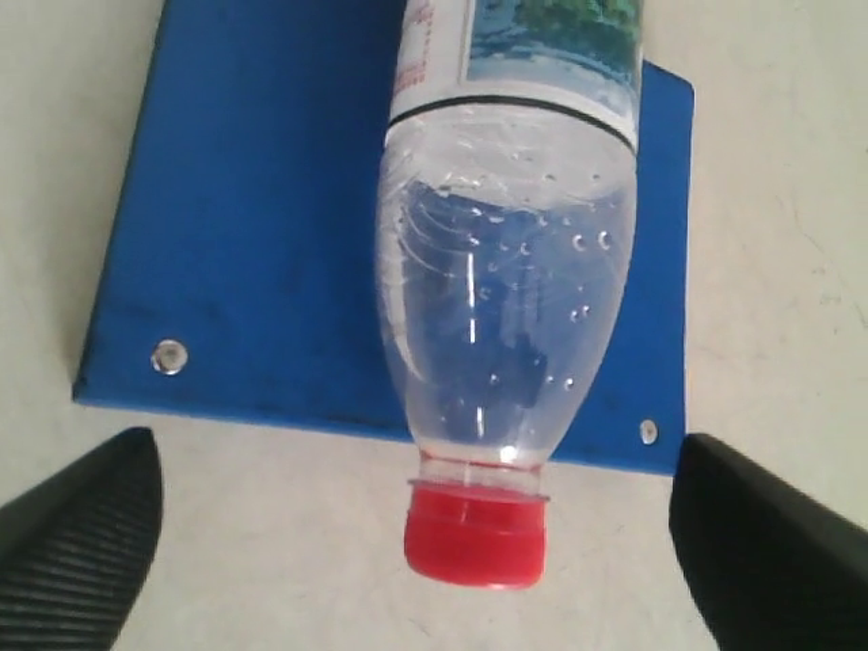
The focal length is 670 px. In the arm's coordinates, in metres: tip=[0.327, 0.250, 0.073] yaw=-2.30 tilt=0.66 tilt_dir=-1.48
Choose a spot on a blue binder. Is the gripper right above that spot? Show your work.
Blue binder: at (239, 258)
Going straight down, the gripper lands at: (312, 440)
Error right in the picture ≈ -0.021 m
Error up in the picture ≈ 0.047 m
Picture right, in the arm's axes = (cos(yaw), sin(yaw)) = (cos(-2.30), sin(-2.30)) = (-0.666, -0.746)
Picture up, in the arm's axes = (-sin(yaw), cos(yaw)) = (0.746, -0.666)
Move = error right × picture right + error up × picture up = -0.021 × (-0.666, -0.746) + 0.047 × (0.746, -0.666) = (0.049, -0.016) m
New position = tip + move = (0.327, 0.250) + (0.049, -0.016) = (0.376, 0.234) m
Length of the move = √(0.049² + (-0.016)²) = 0.052 m
Lined up (within 0.02 m)? 0.052 ≥ 0.02, so no
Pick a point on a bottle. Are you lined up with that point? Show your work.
Bottle: at (507, 206)
Going straight down, the gripper lands at: (312, 440)
Error right in the picture ≈ 0.024 m
Error up in the picture ≈ 0.055 m
Picture right, in the arm's axes = (cos(yaw), sin(yaw)) = (cos(-2.30), sin(-2.30)) = (-0.666, -0.746)
Picture up, in the arm's axes = (-sin(yaw), cos(yaw)) = (0.746, -0.666)
Move = error right × picture right + error up × picture up = 0.024 × (-0.666, -0.746) + 0.055 × (0.746, -0.666) = (0.025, -0.055) m
New position = tip + move = (0.327, 0.250) + (0.025, -0.055) = (0.352, 0.195) m
Length of the move = √(0.025² + (-0.055)²) = 0.060 m
Lined up (within 0.02 m)? 0.060 ≥ 0.02, so no
